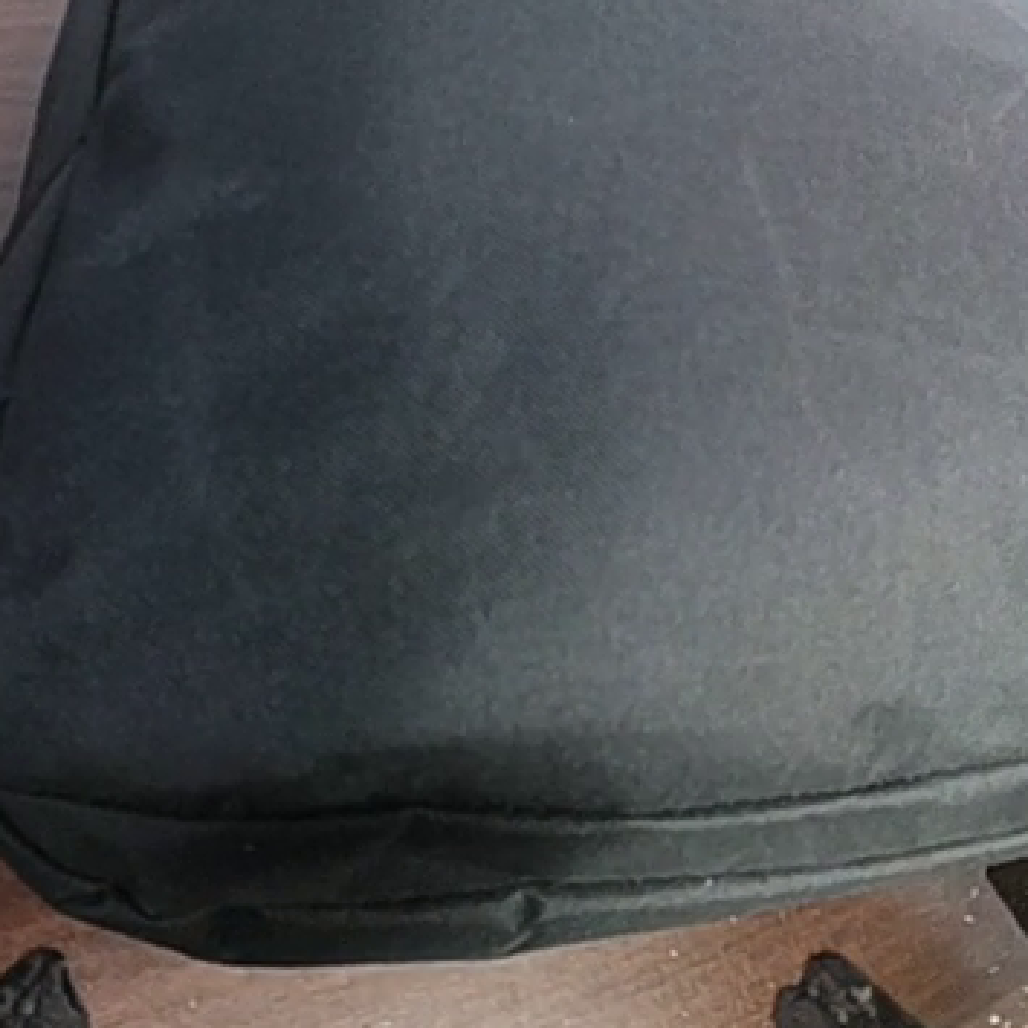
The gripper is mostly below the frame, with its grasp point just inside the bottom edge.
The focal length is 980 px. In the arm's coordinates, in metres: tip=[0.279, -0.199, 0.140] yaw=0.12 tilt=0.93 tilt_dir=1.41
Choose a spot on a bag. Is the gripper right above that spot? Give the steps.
Bag: pixel (635, 415)
Where the gripper would land: (236, 975)
Gap right in the picture ≈ 0.022 m
Gap up in the picture ≈ 0.071 m
Picture right, in the arm's axes = (cos(yaw), sin(yaw)) = (cos(0.12), sin(0.12)) = (0.993, 0.120)
Picture up, in the arm's axes = (-sin(yaw), cos(yaw)) = (-0.120, 0.993)
Move = gap right × picture right + gap up × picture up = 0.022 × (0.993, 0.120) + 0.071 × (-0.120, 0.993) = (0.013, 0.073) m
Target = tip + move = (0.279, -0.199) + (0.013, 0.073) = (0.292, -0.126) m
Length of the move = √(0.013² + 0.073²) = 0.074 m
Lined up (within 0.02 m)? 0.074 ≥ 0.02, so no
